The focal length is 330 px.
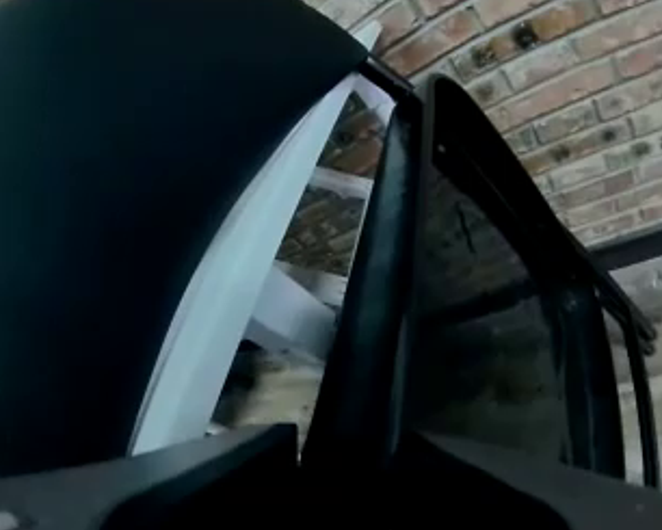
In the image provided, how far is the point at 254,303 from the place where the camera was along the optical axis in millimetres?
135

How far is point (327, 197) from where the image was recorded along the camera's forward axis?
726mm

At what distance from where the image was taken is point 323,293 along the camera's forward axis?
30.8 cm

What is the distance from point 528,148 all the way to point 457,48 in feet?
0.741

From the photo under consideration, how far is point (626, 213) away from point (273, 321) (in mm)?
780

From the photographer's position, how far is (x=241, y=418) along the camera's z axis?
4.172ft

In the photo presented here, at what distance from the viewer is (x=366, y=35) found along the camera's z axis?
0.384 metres

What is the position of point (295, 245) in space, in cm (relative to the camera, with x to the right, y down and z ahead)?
(-9.6, -5.2, 87.6)

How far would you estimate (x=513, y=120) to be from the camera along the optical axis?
48.8 centimetres

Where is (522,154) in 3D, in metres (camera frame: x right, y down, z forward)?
(0.353, -0.205, 0.532)

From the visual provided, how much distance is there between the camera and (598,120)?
17.13 inches

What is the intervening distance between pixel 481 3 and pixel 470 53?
0.077m

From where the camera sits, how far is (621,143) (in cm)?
44.8

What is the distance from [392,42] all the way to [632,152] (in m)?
0.485

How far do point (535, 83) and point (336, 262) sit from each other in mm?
631

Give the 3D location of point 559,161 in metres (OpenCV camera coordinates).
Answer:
(0.426, -0.195, 0.517)

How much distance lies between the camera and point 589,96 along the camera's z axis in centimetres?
41.2

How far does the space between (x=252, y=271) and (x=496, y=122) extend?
54.4cm
